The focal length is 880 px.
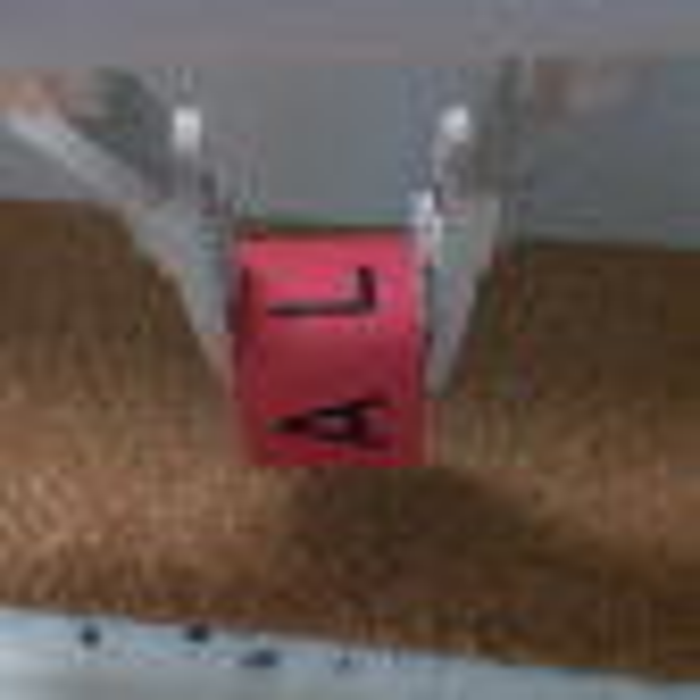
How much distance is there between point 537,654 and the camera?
177 mm

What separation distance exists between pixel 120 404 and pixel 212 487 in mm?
56

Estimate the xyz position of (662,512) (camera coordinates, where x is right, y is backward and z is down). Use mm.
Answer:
(77, -224, 41)

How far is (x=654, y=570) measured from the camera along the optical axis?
0.661ft

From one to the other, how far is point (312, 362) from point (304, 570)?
0.049 m

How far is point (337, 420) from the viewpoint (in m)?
0.199

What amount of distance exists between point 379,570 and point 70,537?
0.072 m

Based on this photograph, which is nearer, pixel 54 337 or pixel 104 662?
pixel 104 662

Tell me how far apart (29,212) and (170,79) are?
3.99 inches

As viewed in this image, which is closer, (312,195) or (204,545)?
(204,545)

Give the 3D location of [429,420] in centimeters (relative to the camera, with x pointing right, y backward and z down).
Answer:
(2.1, -26.3, 2.1)

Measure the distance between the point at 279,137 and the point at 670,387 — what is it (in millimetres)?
245

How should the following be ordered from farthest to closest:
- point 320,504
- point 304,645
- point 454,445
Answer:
point 454,445, point 320,504, point 304,645

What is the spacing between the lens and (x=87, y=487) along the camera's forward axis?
0.733ft

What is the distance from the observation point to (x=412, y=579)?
19.5cm

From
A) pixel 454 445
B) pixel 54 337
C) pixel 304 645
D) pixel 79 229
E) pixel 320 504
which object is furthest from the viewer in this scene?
pixel 79 229

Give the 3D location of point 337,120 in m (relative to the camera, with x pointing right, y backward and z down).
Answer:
(-0.011, -0.445, -0.117)

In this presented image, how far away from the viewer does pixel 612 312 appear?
35.7 centimetres

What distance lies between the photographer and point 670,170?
43.9 cm

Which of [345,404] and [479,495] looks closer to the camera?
[345,404]

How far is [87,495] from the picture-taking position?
8.68 inches

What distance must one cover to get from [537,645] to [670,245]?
0.319m

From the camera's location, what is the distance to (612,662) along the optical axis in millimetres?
176
